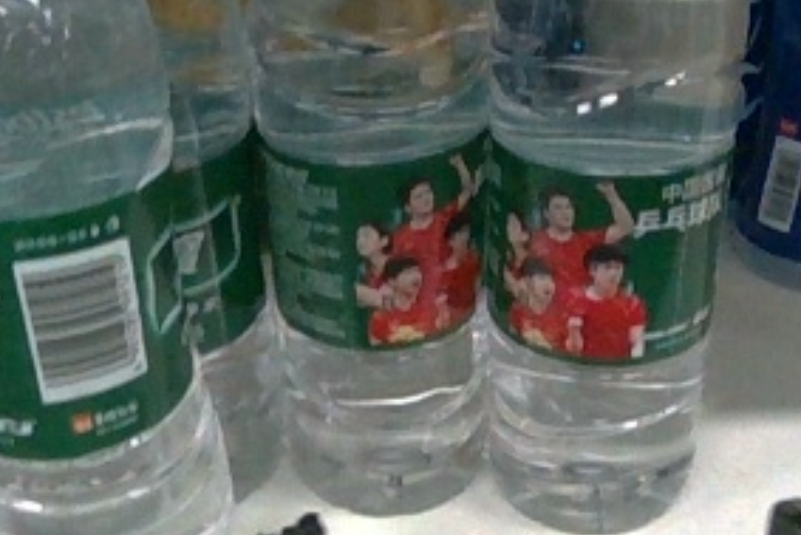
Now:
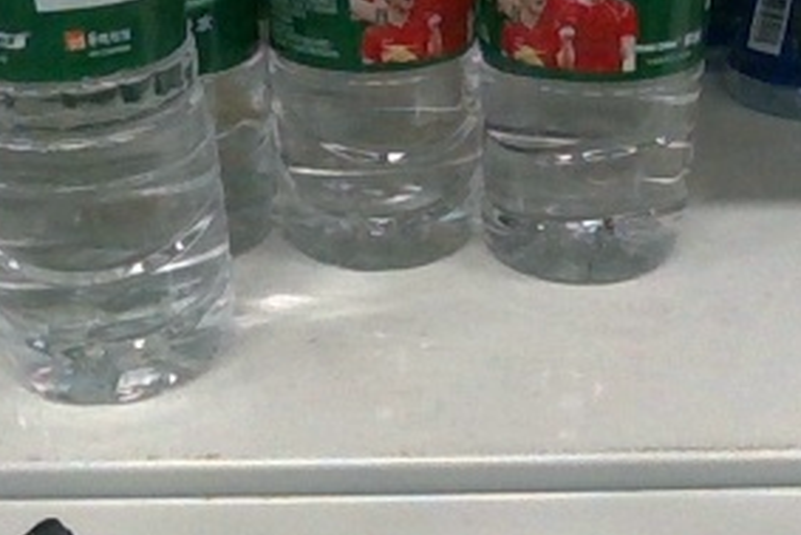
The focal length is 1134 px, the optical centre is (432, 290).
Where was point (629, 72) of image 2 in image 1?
[638, 357]
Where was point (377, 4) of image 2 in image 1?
[383, 291]
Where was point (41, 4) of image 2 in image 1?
[46, 397]
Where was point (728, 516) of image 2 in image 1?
out of view
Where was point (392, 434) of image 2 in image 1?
out of view
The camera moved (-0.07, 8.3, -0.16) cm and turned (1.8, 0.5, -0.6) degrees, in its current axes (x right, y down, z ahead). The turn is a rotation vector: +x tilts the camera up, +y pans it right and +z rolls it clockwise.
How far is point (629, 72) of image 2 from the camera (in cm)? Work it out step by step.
Same point in image 1: (638, 357)
Lens distortion: small
Without the rotation = (638, 357) rotated by (-1.8, -0.5, 0.6) degrees = (627, 395)
Disparity in y = 395 - 72 = 323 px
Pixels from centre = 395 - 290 = 105 px
Depth = (focal length * move down - pixels from centre * move ahead) / disparity = (1134 * 8.3 - 105 * (-0.16)) / 323 = (9412.2 - (-16.8)) / 323 = 9429 / 323 = 29.2 cm
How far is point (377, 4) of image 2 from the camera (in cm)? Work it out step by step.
Same point in image 1: (383, 291)
Lens distortion: small
Without the rotation = (383, 291) rotated by (-1.8, -0.5, 0.6) degrees = (373, 326)
Disparity in y = 326 - 4 = 322 px
Pixels from centre = 326 - 290 = 36 px
Depth = (focal length * move down - pixels from centre * move ahead) / disparity = (1134 * 8.3 - 36 * (-0.16)) / 322 = (9412.2 - (-5.76)) / 322 = 9417.96 / 322 = 29.2 cm
